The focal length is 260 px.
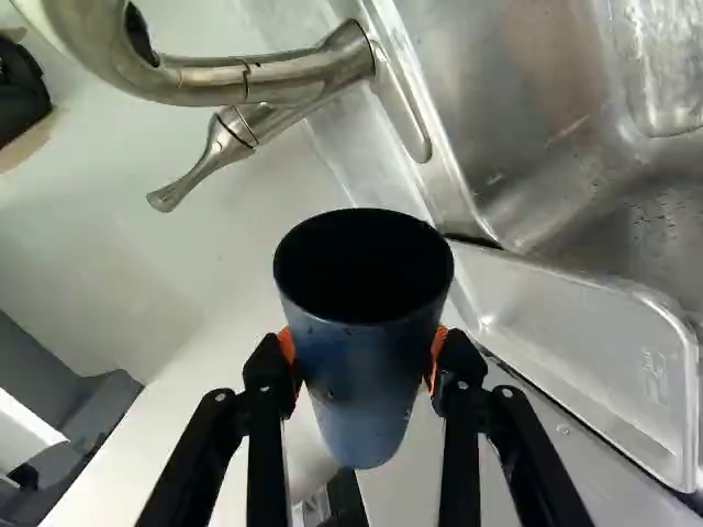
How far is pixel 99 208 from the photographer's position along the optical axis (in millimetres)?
332

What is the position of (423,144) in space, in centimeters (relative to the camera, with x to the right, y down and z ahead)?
(6.9, -14.4, 29.2)

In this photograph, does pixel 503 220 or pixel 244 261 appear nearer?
pixel 503 220

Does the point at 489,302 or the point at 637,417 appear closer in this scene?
the point at 637,417

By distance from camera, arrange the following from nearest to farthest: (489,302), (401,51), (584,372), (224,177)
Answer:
1. (401,51)
2. (584,372)
3. (224,177)
4. (489,302)

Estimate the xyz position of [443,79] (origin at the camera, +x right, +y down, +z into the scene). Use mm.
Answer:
(78, -186, 250)

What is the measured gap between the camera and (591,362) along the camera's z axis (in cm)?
26.7

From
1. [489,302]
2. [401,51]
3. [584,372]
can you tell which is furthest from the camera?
[489,302]

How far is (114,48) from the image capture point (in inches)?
4.22

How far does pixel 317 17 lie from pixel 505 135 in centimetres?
26.5

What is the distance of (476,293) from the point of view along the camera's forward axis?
42.3cm

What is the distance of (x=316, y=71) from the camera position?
23.7cm

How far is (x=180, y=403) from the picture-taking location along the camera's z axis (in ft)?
1.413

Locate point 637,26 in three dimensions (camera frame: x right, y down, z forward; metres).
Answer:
(0.257, -0.230, 0.226)

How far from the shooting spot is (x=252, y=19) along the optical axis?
0.301m

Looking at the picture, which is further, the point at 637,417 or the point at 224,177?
the point at 224,177

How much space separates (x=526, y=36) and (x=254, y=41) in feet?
0.998

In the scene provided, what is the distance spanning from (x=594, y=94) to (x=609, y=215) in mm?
135

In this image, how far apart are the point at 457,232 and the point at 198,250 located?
36.7 centimetres

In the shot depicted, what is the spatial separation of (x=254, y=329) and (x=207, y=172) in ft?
0.836

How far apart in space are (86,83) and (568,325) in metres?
0.601

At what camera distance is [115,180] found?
33.0 centimetres

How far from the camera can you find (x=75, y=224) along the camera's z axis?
0.330 metres
